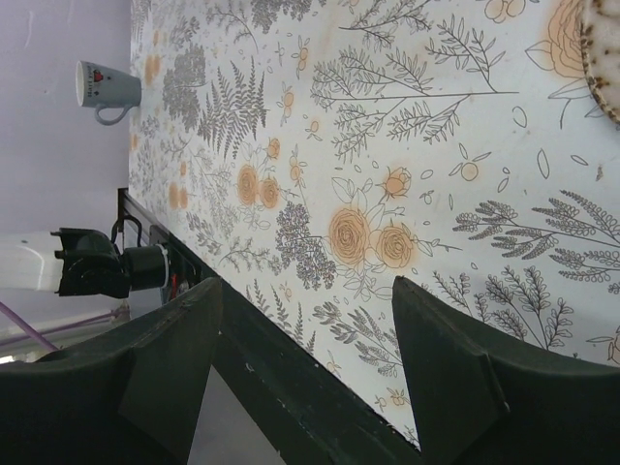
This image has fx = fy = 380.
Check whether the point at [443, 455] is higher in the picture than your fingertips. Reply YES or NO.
NO.
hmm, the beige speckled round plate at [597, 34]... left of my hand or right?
Right!
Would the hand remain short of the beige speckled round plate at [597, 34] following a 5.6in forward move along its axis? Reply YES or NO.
NO.
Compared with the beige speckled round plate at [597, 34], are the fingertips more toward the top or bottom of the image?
Bottom.
